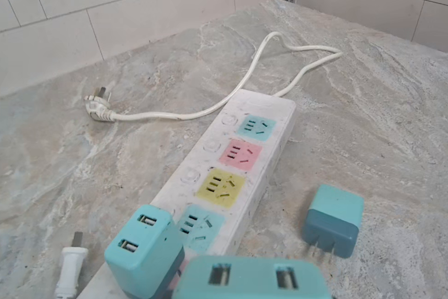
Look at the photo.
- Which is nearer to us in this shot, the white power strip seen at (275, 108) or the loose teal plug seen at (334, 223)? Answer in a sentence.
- The white power strip seen at (275, 108) and the loose teal plug seen at (334, 223) differ in depth, and the closer of them is the loose teal plug.
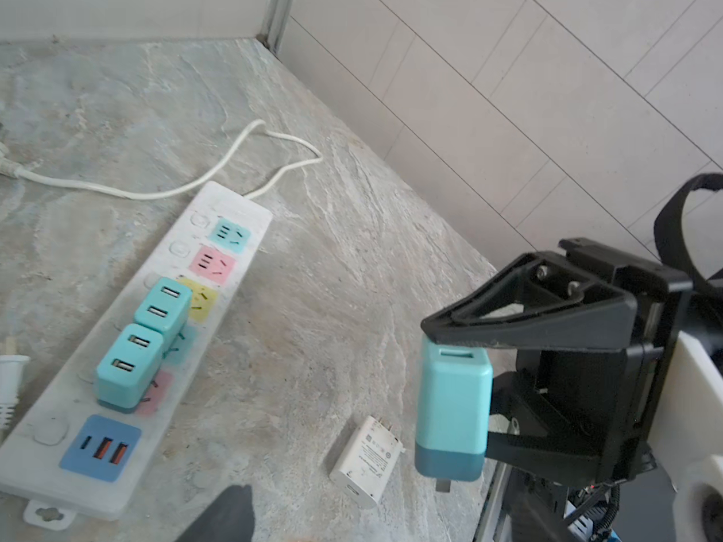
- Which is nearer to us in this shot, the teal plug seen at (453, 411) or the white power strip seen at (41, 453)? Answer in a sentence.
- The teal plug seen at (453, 411) and the white power strip seen at (41, 453) differ in depth, and the closer of them is the teal plug.
